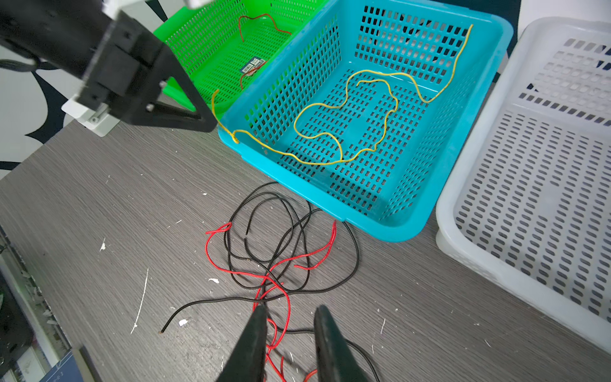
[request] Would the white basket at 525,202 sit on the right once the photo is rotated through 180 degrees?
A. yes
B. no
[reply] B
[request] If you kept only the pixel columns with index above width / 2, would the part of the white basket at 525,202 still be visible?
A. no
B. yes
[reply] B
